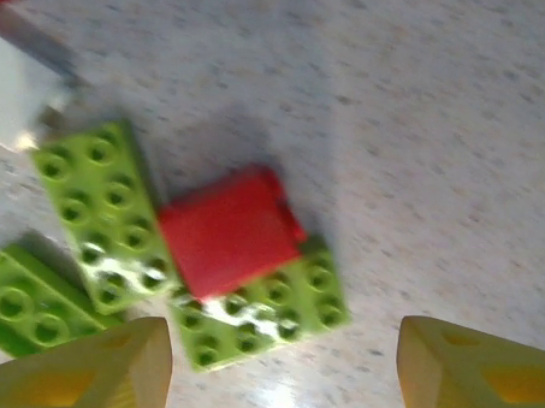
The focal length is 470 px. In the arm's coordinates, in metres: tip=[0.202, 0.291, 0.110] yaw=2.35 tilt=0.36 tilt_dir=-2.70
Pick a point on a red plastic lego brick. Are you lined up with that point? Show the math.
Red plastic lego brick: at (234, 230)
Spot straight below the gripper: (259, 246)
Offset right in the picture ~ -0.009 m
Offset up in the picture ~ 0.006 m
Picture right, in the arm's axes = (cos(yaw), sin(yaw)) = (cos(2.35), sin(2.35)) = (-0.703, 0.711)
Picture up, in the arm's axes = (-sin(yaw), cos(yaw)) = (-0.711, -0.703)
Move = offset right * picture right + offset up * picture up = -0.009 * (-0.703, 0.711) + 0.006 * (-0.711, -0.703) = (0.002, -0.011) m
Target = tip + move = (0.202, 0.291) + (0.002, -0.011) = (0.204, 0.280) m
Length of the move = sqrt(0.002**2 + (-0.011)**2) = 0.011 m
Lined up (within 0.02 m)? 0.011 < 0.02, so yes
